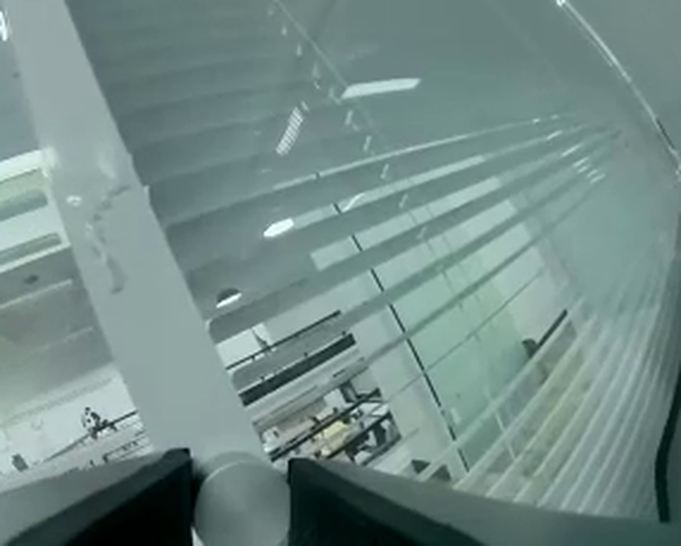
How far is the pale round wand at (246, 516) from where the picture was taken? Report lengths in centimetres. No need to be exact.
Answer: Estimated at 9 centimetres.
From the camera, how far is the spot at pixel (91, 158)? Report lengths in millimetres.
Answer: Approximately 116 millimetres.
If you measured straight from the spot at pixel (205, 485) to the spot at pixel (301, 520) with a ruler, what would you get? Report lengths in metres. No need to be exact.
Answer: I get 0.03 metres.
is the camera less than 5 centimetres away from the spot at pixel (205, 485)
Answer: no
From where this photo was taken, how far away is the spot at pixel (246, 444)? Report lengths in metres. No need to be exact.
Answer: I'd say 0.10 metres.
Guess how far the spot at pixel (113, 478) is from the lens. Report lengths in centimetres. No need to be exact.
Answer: I'd say 7 centimetres.
